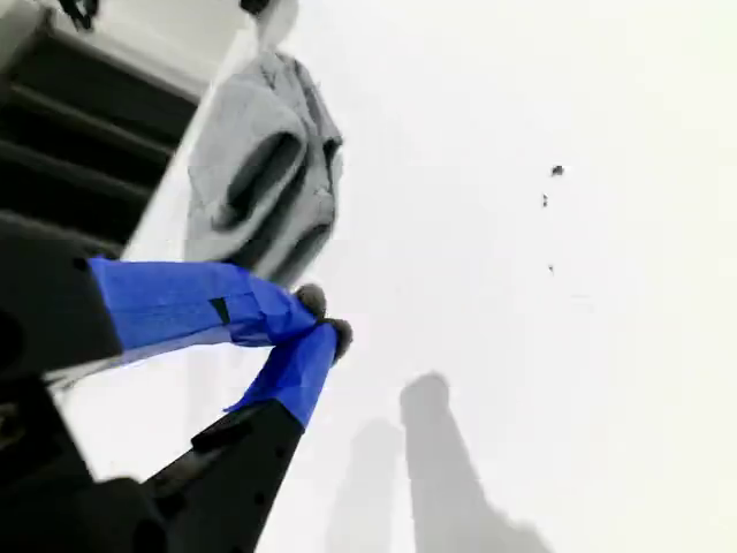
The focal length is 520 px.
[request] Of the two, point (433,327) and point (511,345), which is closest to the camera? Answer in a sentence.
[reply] Of point (433,327) and point (511,345), nearest the camera position is point (511,345).
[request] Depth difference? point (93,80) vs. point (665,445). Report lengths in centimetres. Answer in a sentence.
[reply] The depth of point (93,80) exceeds that of point (665,445) by 150.7 centimeters.
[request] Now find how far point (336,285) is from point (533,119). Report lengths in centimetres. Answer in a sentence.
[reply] The vector from point (533,119) to point (336,285) has a length of 9.5 centimeters.
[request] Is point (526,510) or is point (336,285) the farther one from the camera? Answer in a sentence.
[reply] Out of point (526,510) and point (336,285), the one further from the camera is point (336,285).
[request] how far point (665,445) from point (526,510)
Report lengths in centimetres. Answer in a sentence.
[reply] A straight line from point (665,445) to point (526,510) would be 3.6 centimeters long.
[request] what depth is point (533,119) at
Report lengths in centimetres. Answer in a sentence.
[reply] From the viewpoint of this photo, point (533,119) is 14.3 centimeters away.
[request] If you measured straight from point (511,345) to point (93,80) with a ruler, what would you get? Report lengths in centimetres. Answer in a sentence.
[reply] Point (93,80) lies at a distance from point (511,345) of about 183.3 centimeters.
